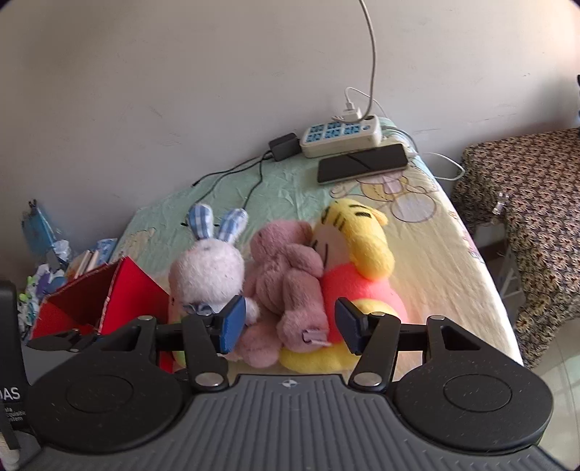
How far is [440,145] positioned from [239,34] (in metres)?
0.56

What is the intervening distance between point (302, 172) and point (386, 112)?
0.875 feet

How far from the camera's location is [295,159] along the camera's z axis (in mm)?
566

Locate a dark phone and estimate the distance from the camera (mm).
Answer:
(363, 163), 457 mm

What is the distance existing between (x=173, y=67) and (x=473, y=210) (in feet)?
2.94

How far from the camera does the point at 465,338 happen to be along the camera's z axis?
0.224 feet

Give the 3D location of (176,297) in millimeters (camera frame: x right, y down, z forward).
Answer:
(-114, 63, 249)

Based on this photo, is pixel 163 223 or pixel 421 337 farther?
pixel 163 223

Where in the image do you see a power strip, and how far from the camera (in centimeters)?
(341, 140), 49.5 centimeters

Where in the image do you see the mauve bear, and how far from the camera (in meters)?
(286, 279), 0.236 meters

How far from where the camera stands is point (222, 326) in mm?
93

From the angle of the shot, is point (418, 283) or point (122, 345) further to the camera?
point (418, 283)

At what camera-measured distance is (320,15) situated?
1.365 feet

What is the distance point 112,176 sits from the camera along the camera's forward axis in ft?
2.18

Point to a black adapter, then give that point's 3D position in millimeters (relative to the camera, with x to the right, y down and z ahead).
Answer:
[285, 145], at (-13, -196, 570)

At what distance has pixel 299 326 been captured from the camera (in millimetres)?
199

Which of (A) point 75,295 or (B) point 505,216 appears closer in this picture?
(A) point 75,295

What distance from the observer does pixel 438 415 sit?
0.04 meters

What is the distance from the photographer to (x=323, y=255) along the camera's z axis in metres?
0.26

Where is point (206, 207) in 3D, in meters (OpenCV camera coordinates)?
(-0.094, -0.030, 0.288)

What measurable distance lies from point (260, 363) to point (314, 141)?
1.430 feet
